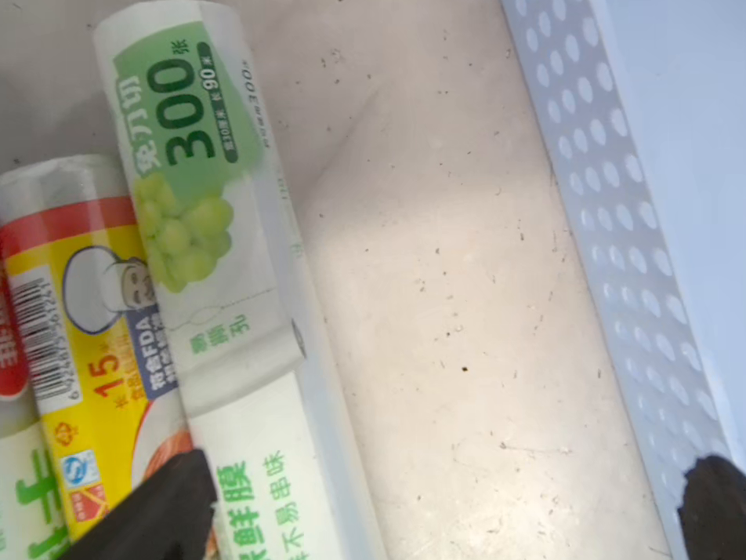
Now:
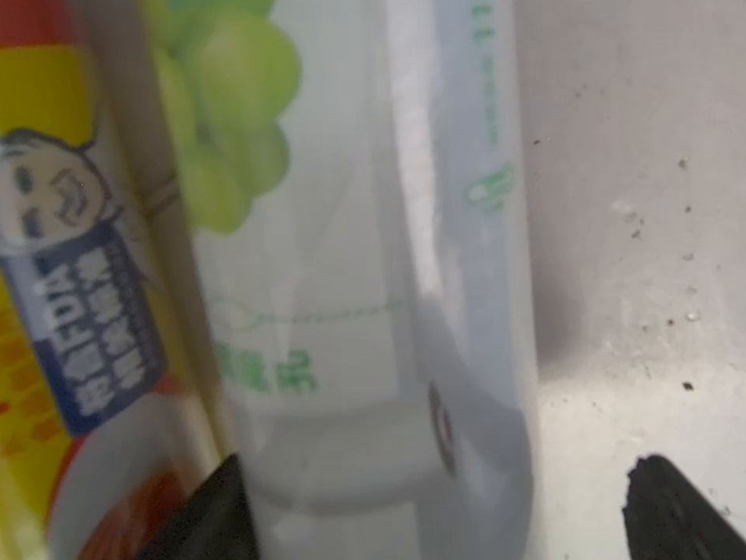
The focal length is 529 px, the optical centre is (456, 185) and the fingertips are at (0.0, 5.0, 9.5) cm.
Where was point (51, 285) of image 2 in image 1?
[142, 325]
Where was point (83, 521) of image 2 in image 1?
[150, 446]
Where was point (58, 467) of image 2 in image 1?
[141, 415]
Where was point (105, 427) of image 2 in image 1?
[160, 398]
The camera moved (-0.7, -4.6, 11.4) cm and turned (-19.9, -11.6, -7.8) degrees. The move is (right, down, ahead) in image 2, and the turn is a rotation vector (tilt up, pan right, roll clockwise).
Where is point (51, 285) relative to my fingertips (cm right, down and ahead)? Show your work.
In image 1: (142, 325)
Lens distortion: small
Corrected for the turn = (142, 325) rotated by (19.9, 11.6, 7.8) degrees = (275, 102)
Disparity in x = 275 - 51 = 224 px
Pixels from centre = 275 - 456 = -181 px
Depth = (focal length × move right - pixels from centre × move ahead) / disparity = (529 × (-0.7) - (-181) × 11.4) / 224 = (-370.3 - (-2063.4)) / 224 = 1693.1 / 224 = 7.6 cm
Right of the camera = (x - centre x) × depth / focal length = (51 - 456) × 7.6 / 529 = -5.8 cm
Down from the camera = (y - centre y) × depth / focal length = (285 - 185) × 7.6 / 529 = 1.4 cm
From the fingertips = (right, down, depth) - fingertips = (-5.8, 1.4, 7.6) - (0.0, 5.0, 9.5) = (-5.8, -3.6, -1.9) cm
Is that point where the fingertips would close? no
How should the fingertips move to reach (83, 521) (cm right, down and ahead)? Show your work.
In image 1: (150, 446)
Lens distortion: small
Corrected for the turn = (150, 446) rotated by (19.9, 11.6, 7.8) degrees = (283, 203)
Disparity in y = 203 - 521 = -318 px
Pixels from centre = 203 - 185 = 18 px
Depth = (focal length × move down - pixels from centre × move ahead) / disparity = (529 × (-4.6) - 18 × 11.4) / (-318) = (-2433.4 - 205.2) / (-318) = -2638.6 / (-318) = 8.3 cm
Right of the camera ≈ -5.9 cm
Down from the camera ≈ 5.0 cm
From the fingertips = (right, down, depth) - fingertips = (-5.9, 5.0, 8.3) - (0.0, 5.0, 9.5) = (-5.9, 0.0, -1.2) cm
Is that point where the fingertips would close? no
